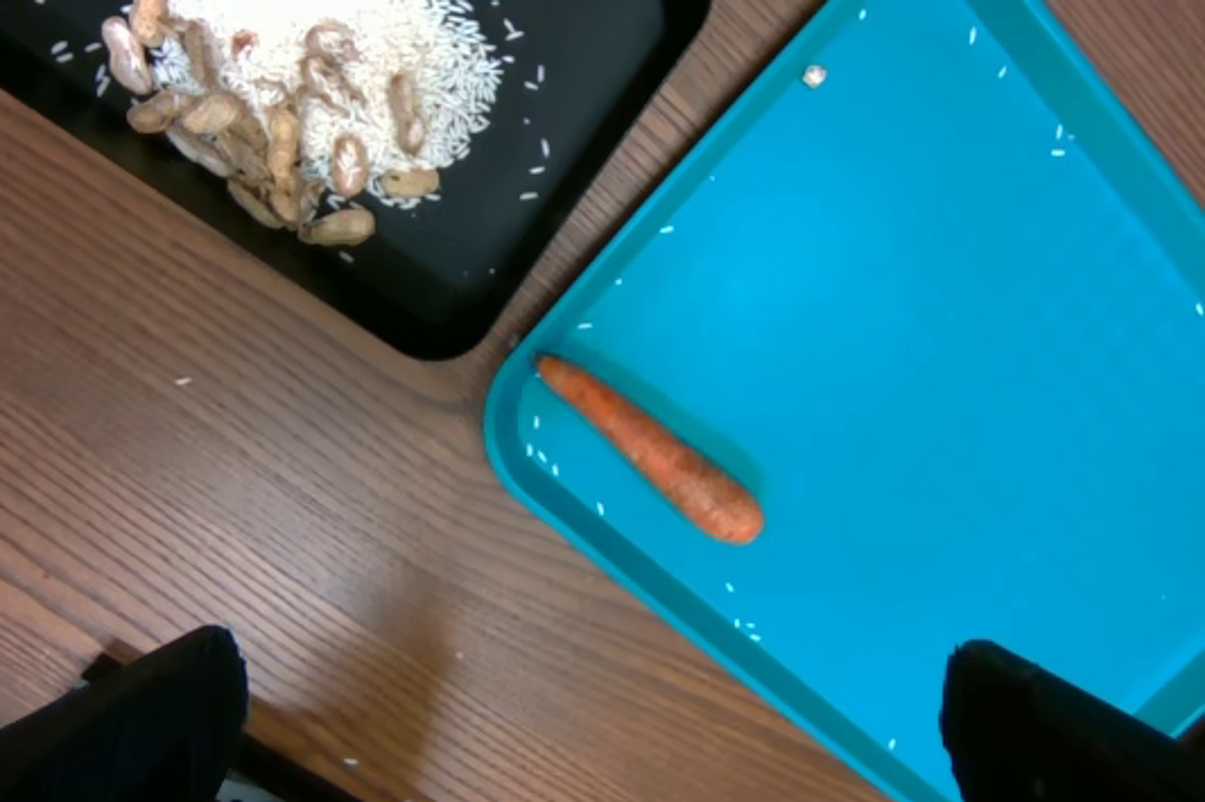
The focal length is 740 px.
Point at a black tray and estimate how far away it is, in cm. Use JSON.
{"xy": [437, 317], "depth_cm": 31.7}
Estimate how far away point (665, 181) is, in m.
0.302
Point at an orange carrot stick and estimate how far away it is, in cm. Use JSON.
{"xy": [649, 452], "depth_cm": 31.6}
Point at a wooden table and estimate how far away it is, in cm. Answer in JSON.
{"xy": [145, 498], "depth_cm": 32.7}
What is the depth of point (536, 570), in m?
0.356
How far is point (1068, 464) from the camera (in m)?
0.367
